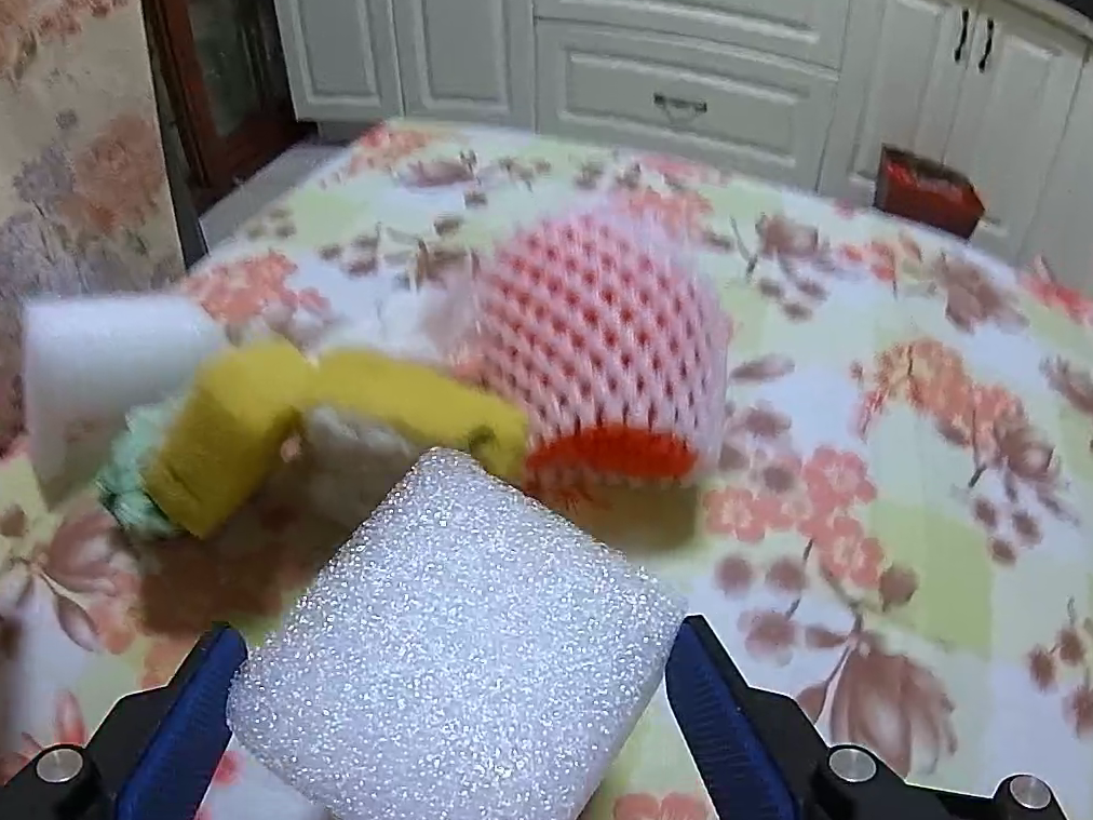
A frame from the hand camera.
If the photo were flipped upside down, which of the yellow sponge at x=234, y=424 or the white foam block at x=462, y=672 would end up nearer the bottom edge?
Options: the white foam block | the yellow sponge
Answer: the yellow sponge
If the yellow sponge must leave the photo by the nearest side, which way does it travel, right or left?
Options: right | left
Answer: left
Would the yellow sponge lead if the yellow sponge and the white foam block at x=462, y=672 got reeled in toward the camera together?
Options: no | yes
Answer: no
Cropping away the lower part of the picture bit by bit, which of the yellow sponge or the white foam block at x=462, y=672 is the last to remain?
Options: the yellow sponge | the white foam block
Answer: the yellow sponge
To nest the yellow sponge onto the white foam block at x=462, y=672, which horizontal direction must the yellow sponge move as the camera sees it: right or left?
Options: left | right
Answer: right
